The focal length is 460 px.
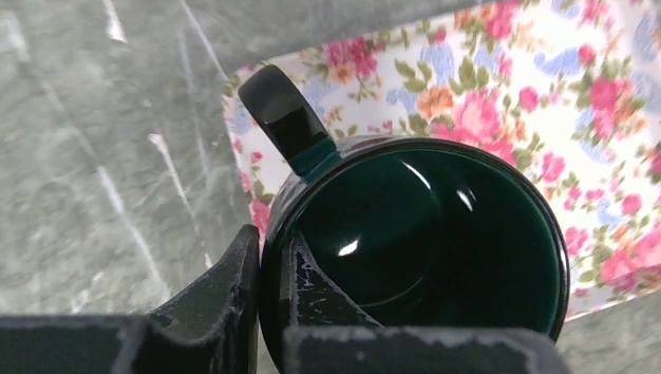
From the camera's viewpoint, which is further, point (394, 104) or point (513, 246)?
point (394, 104)

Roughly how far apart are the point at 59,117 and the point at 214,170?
0.331 ft

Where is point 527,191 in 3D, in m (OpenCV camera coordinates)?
(0.056, 0.001, 0.134)

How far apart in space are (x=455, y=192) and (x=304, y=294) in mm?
103

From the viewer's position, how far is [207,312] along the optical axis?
0.259 ft

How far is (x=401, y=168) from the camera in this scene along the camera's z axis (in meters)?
0.185

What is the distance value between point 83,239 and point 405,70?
0.233 m

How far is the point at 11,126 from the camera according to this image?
0.864 ft

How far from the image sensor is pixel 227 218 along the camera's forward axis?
0.947 ft

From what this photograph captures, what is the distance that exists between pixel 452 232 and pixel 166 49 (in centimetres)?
20.8

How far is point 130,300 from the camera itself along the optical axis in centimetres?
27.8

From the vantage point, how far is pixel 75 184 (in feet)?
0.889

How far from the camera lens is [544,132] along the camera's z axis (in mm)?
323

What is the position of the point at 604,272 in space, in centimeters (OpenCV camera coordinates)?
(19.2, 6.0, 33.4)

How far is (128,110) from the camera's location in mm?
276

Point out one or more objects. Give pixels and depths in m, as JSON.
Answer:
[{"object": "dark green cup", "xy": [439, 231], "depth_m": 0.189}]

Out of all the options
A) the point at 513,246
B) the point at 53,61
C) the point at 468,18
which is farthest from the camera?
the point at 468,18

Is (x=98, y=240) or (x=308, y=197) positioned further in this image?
(x=98, y=240)
